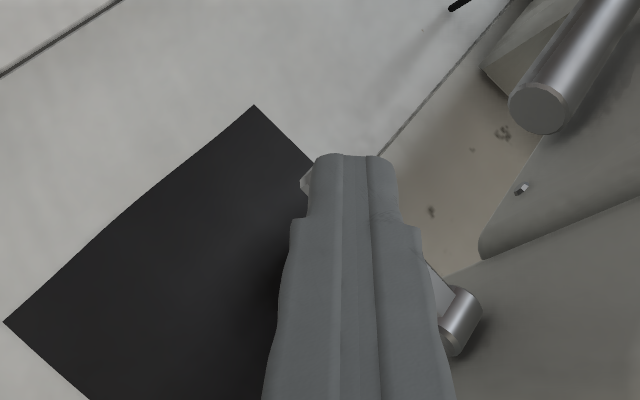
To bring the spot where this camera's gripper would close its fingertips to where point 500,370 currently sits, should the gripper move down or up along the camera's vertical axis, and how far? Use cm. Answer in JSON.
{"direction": "down", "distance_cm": 5.5}

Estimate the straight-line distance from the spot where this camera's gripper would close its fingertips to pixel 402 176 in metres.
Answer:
0.282

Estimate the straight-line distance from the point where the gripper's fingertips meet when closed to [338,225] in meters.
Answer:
0.042

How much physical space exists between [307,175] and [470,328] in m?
0.076

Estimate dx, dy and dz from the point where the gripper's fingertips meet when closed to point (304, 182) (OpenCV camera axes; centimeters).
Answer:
(-1.4, -0.1, 3.0)

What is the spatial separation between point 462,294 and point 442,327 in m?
0.015

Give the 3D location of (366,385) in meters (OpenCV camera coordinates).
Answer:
(0.007, 0.027, 0.088)

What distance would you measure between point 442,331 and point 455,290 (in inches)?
0.65

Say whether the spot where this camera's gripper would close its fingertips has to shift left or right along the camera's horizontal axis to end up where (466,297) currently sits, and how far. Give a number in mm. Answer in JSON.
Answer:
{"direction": "right", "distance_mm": 41}

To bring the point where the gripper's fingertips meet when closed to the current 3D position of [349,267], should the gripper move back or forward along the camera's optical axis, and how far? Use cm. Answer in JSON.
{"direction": "back", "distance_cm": 5.3}

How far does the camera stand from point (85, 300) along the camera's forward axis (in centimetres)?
32.9

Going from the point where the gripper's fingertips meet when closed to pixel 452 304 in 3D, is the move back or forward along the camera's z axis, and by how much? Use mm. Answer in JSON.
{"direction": "forward", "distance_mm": 40}

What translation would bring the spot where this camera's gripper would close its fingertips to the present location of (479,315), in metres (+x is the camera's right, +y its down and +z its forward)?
(0.046, 0.045, 0.044)

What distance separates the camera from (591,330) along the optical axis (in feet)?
0.525

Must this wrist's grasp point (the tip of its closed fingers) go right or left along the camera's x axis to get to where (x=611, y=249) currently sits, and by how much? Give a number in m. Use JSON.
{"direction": "right", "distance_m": 0.078}

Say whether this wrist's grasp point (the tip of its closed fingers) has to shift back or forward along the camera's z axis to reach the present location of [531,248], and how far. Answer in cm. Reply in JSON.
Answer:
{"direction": "forward", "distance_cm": 6.4}

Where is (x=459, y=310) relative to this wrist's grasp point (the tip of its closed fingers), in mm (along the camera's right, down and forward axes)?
(38, 42, 39)

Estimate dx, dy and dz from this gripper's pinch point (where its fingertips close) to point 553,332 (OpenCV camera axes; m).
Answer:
(0.057, 0.042, 0.006)

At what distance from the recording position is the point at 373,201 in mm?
139

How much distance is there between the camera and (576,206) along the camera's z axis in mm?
218
